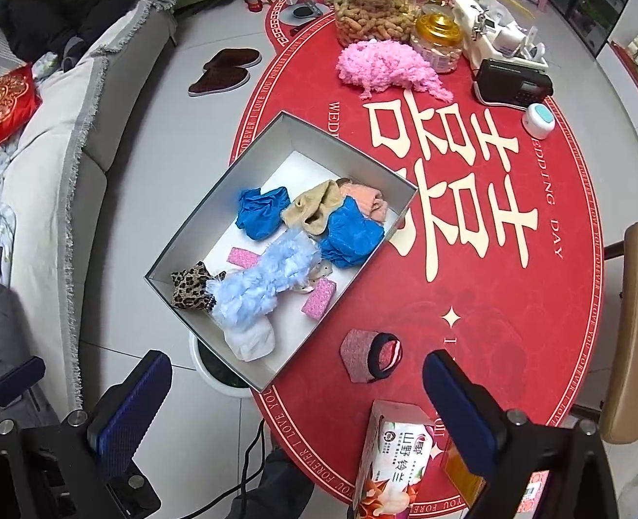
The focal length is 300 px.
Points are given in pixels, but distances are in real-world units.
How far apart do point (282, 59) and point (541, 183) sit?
0.54 meters

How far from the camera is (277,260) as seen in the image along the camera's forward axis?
331 millimetres

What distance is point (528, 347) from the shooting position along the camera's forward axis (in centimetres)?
35.8

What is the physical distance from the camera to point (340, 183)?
0.40m

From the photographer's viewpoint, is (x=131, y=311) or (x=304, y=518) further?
(x=131, y=311)

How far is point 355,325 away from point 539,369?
30.6cm

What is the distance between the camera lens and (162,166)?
996mm

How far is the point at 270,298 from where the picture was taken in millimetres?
319

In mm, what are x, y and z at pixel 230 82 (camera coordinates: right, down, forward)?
(-343, -715, 1027)

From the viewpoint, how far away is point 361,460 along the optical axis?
0.33m

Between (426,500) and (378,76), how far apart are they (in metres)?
0.68

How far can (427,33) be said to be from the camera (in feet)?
1.32

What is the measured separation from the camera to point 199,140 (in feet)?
3.30

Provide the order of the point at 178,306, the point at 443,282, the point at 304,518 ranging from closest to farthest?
the point at 178,306 → the point at 443,282 → the point at 304,518

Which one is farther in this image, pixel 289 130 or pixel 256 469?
pixel 256 469

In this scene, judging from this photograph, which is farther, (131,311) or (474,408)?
(131,311)

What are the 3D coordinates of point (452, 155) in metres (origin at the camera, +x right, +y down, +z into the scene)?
(0.218, -0.167, 0.433)

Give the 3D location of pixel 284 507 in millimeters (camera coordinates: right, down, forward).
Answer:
(-57, 476, 431)

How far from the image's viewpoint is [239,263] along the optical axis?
35.2cm

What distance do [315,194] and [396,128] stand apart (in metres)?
0.22

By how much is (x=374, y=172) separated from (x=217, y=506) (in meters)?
1.07

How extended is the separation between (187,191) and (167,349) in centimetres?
54.0

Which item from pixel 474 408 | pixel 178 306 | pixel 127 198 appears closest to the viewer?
pixel 474 408
